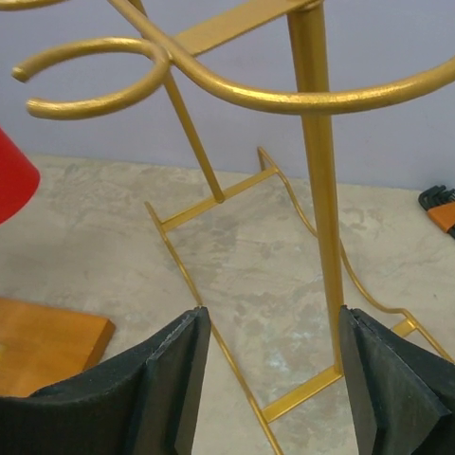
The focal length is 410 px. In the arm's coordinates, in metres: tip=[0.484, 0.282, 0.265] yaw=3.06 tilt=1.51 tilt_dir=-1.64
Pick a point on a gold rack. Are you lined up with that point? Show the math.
Gold rack: at (312, 103)
Going straight down, the gripper lands at: (274, 305)
Error right in the image ~ 0.020 m
Error up in the image ~ -0.003 m
Image right, in the arm's axes = (cos(yaw), sin(yaw)) = (cos(3.06), sin(3.06)) = (-0.997, 0.082)
Image up, in the arm's axes = (-sin(yaw), cos(yaw)) = (-0.082, -0.997)
Move = error right * image right + error up * image up = 0.020 * (-0.997, 0.082) + (-0.003) * (-0.082, -0.997) = (-0.020, 0.005) m
Target = tip + move = (0.484, 0.282) + (-0.020, 0.005) = (0.464, 0.287) m
Length of the move = sqrt((-0.020)**2 + 0.005**2) = 0.021 m
Lined up (within 0.02 m)? 0.021 >= 0.02, so no
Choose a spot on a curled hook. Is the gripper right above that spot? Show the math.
Curled hook: at (102, 104)
Going straight down, the gripper lands at: (274, 305)
Error right in the image ~ -0.022 m
Error up in the image ~ 0.002 m
Image right, in the arm's axes = (cos(yaw), sin(yaw)) = (cos(3.06), sin(3.06)) = (-0.997, 0.082)
Image up, in the arm's axes = (-sin(yaw), cos(yaw)) = (-0.082, -0.997)
Move = error right * image right + error up * image up = -0.022 * (-0.997, 0.082) + 0.002 * (-0.082, -0.997) = (0.022, -0.004) m
Target = tip + move = (0.484, 0.282) + (0.022, -0.004) = (0.506, 0.278) m
Length of the move = sqrt(0.022**2 + (-0.004)**2) = 0.022 m
Lined up (within 0.02 m)? 0.022 >= 0.02, so no
